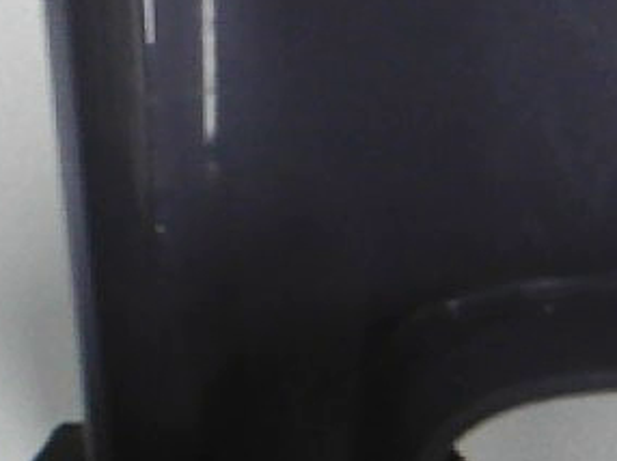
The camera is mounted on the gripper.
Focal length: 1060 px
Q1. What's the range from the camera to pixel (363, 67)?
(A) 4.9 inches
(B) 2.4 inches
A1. A

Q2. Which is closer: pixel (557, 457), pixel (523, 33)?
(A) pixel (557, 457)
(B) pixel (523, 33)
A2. B

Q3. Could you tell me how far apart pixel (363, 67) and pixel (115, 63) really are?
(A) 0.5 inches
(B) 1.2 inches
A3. B

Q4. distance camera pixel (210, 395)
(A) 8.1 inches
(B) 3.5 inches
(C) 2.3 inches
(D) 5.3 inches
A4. D

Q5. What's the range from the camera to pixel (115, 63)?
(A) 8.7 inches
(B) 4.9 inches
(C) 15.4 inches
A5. B

